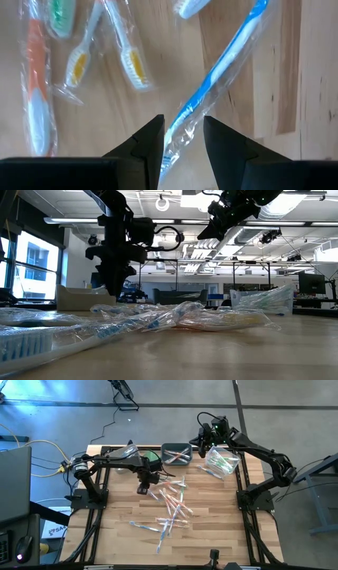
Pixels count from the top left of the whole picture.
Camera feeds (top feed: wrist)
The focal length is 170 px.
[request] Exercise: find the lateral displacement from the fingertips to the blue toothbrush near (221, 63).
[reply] About 3.4 cm to the right.
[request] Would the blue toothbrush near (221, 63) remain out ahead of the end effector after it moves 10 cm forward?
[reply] No.
